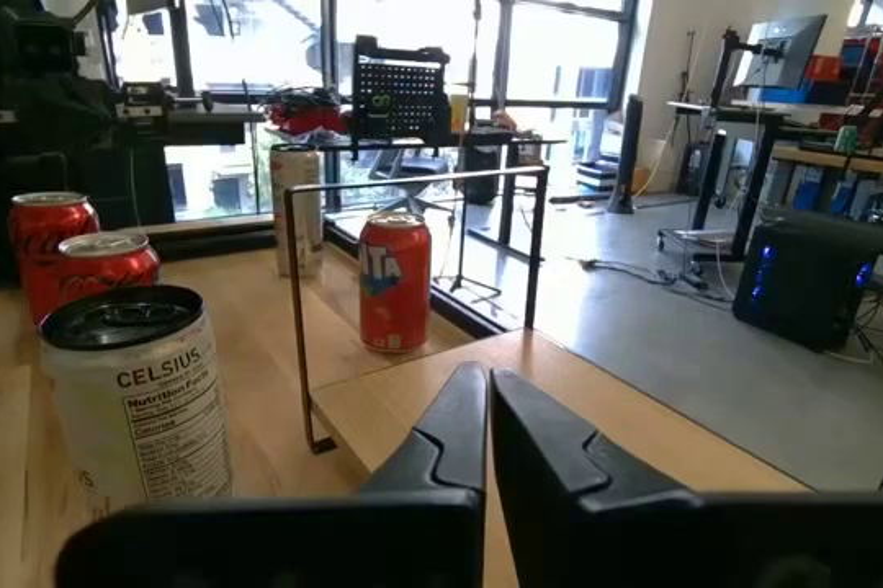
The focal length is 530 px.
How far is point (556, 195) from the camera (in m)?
5.19
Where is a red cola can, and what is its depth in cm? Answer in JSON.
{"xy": [108, 258], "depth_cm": 35.2}
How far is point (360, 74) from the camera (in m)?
2.38
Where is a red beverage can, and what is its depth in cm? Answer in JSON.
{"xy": [396, 237], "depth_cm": 45.2}
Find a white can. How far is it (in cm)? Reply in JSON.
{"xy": [128, 340], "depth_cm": 17.8}
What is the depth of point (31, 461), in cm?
34.0
